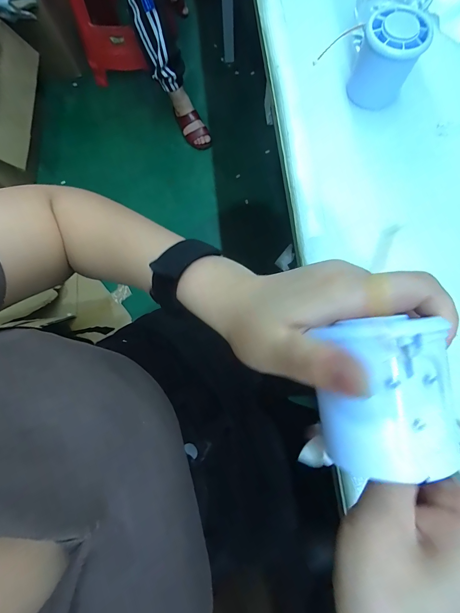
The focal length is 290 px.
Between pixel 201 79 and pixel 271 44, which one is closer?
pixel 271 44

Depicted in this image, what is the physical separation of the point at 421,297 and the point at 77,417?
0.562 ft

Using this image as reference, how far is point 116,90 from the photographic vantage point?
1197 mm

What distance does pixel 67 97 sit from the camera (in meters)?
1.184

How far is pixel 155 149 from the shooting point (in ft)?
3.990

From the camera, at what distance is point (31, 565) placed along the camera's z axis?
12.3 cm

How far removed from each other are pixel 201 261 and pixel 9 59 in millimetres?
1234

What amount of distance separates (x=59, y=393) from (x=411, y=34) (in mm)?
376

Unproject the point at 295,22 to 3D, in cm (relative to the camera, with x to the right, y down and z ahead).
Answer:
(7.8, -33.8, 34.5)

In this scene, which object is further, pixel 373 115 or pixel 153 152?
pixel 153 152

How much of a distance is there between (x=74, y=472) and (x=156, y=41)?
1221mm

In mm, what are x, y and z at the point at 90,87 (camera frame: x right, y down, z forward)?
(-572, -897, 1188)

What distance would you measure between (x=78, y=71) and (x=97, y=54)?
116 millimetres

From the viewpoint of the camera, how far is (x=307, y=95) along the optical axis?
308 millimetres

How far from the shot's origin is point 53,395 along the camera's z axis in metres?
0.148

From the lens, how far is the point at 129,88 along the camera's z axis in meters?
1.191

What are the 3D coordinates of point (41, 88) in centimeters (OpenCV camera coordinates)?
(-75.9, -87.9, 117.1)

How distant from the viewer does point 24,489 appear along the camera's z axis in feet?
0.396

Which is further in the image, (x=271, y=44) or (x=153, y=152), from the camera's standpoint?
(x=153, y=152)

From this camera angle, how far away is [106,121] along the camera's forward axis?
122.5cm

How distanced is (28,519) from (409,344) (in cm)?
16.1

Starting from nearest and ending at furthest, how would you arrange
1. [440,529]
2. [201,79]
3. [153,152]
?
[440,529] < [153,152] < [201,79]

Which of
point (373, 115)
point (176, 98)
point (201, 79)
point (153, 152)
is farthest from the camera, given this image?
point (201, 79)
